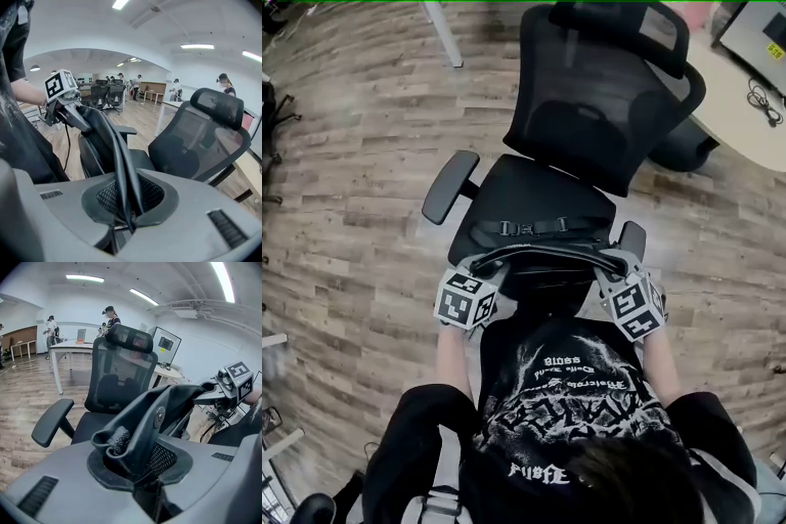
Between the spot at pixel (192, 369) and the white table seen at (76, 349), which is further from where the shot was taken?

The spot at pixel (192, 369) is more distant.

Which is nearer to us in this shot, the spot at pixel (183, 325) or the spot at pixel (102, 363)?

The spot at pixel (102, 363), I think.

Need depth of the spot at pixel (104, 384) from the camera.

Roughly 546mm.

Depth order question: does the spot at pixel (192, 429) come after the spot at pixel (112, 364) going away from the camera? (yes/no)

yes

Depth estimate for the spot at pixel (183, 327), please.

Roughly 2351mm.

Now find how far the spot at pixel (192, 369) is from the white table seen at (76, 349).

Approximately 3377mm.

